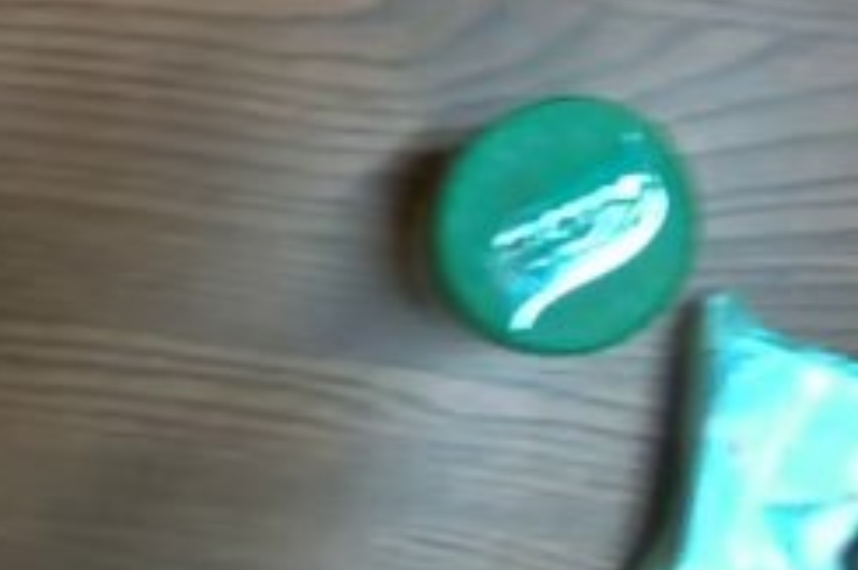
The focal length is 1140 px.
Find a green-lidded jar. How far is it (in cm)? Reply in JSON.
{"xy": [565, 201], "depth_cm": 28.2}
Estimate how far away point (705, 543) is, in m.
0.34
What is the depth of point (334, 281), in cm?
37.3
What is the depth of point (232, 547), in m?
0.38
